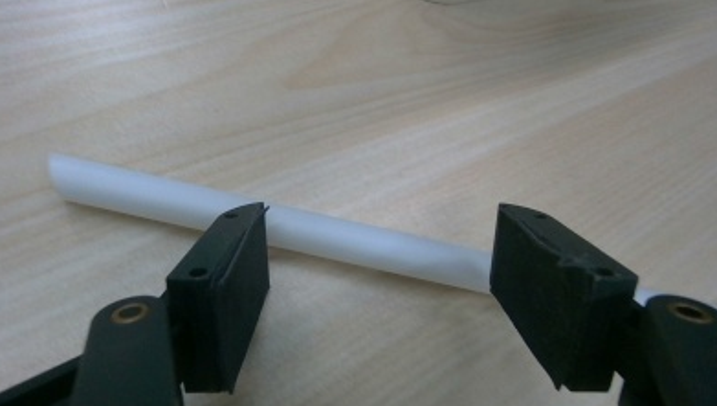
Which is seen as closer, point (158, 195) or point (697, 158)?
point (158, 195)

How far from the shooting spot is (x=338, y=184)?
0.13 meters

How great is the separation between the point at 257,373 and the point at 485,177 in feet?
0.32

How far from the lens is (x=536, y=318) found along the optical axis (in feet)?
0.26

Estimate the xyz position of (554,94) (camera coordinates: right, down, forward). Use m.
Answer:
(0.086, -0.047, 0.175)

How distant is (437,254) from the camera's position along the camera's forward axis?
11.5 centimetres

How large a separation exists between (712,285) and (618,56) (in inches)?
4.68

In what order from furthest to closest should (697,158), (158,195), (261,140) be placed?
(697,158), (261,140), (158,195)

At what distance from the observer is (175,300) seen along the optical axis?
2.51 inches

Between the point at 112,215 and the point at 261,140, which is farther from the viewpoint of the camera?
the point at 261,140

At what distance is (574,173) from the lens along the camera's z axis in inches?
6.09

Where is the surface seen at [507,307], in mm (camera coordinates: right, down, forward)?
(34, 24, 91)

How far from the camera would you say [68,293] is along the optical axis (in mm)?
95

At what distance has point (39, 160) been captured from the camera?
4.28 inches

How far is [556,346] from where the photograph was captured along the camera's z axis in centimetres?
7.4

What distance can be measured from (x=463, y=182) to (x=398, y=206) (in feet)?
0.09

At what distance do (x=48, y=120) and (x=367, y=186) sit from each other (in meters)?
0.10

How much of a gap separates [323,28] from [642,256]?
147 millimetres

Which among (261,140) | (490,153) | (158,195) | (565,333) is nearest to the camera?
(565,333)

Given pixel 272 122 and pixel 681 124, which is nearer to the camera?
pixel 272 122

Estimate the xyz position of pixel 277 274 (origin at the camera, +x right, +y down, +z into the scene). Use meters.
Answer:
(-0.022, 0.020, 0.109)

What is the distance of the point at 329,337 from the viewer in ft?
0.34

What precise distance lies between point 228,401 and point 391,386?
41 millimetres
